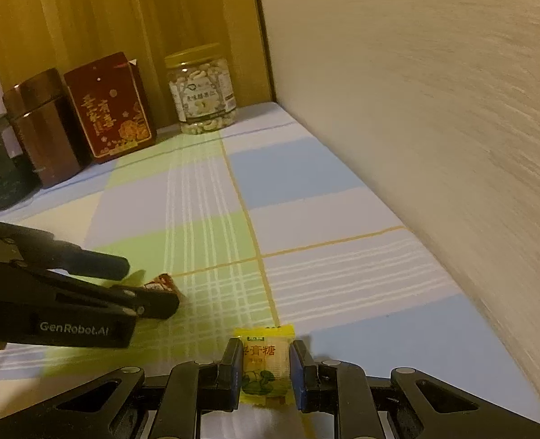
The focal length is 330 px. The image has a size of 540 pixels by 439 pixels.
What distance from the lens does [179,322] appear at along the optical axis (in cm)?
20.9

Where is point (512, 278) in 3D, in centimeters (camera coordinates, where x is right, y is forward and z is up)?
(13.3, 14.8, -2.7)

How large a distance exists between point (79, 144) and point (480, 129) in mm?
578

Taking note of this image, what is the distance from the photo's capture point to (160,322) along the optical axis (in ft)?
0.693

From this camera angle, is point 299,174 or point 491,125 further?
point 299,174

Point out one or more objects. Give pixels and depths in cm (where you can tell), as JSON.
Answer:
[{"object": "red candy", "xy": [162, 283]}, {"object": "pale wall", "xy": [470, 135], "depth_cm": 16.4}, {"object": "yellow candy", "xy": [266, 368], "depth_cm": 12.8}, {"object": "nut jar", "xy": [202, 88], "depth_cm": 48.9}, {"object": "red box", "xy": [109, 108], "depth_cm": 47.7}, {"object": "brown tin", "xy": [41, 128], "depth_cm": 45.4}]

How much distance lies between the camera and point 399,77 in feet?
0.717

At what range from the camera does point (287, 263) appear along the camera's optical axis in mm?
241

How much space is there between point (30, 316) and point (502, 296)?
23.1 cm

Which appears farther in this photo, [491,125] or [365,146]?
[365,146]

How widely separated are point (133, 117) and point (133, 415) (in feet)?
1.686

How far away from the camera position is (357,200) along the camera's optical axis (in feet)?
0.974

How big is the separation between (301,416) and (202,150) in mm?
388

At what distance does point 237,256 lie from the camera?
0.257m

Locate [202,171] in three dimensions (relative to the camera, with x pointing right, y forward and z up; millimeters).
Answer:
(-82, 404, 59)

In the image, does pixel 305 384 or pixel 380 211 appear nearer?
pixel 305 384

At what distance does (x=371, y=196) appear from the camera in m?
0.298

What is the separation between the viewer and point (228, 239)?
10.93 inches
